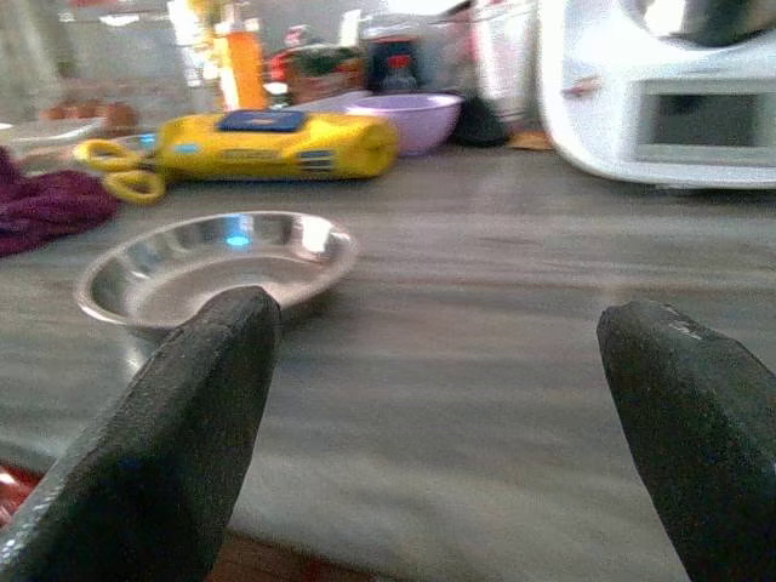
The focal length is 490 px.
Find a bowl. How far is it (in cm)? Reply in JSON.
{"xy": [205, 266], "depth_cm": 33.0}
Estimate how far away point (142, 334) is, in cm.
24.5
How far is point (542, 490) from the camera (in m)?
0.177
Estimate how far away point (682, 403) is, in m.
0.072
